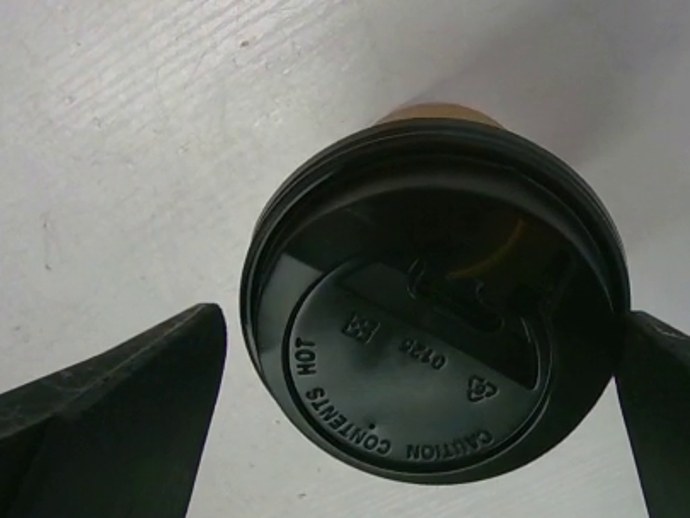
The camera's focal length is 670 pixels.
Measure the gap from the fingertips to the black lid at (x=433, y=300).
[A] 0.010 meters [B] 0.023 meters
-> A
